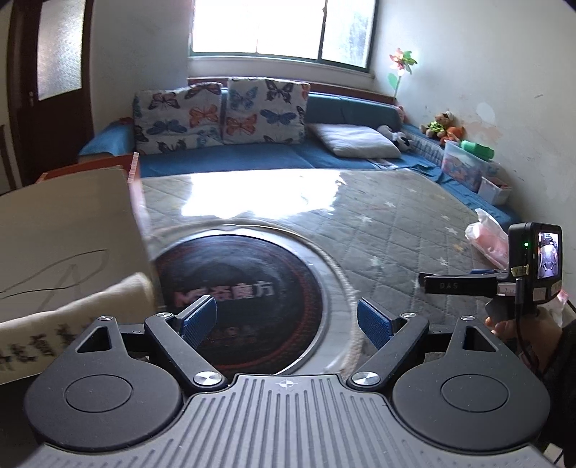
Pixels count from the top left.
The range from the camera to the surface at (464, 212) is 50 cm.
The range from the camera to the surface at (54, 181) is 24 cm.
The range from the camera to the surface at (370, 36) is 248 cm.
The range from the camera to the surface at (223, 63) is 221 cm.
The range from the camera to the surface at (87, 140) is 164 cm.
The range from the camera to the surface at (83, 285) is 21 cm.
